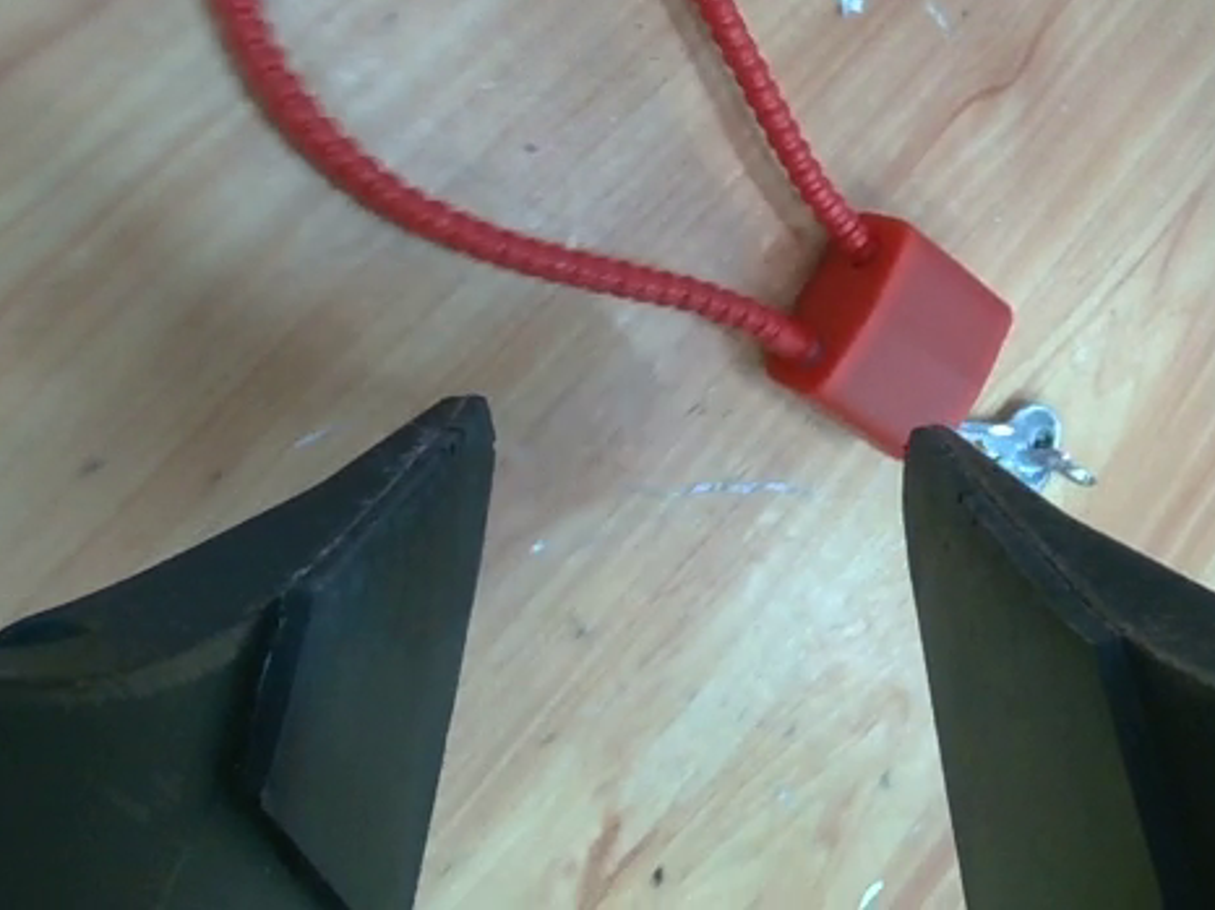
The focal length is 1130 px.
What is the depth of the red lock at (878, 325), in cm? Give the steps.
Real span: about 3.5 cm
Edge pixels: (810, 281), (981, 391)
Apparent span = sqrt((981 - 810)^2 + (391 - 281)^2) = 203 px
Distance from the camera = focal length * real span / apparent span = 1130 * 3.5 / 203 = 19.5 cm
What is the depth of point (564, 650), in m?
0.18
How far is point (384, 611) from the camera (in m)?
0.10
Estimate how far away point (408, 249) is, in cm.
15.5
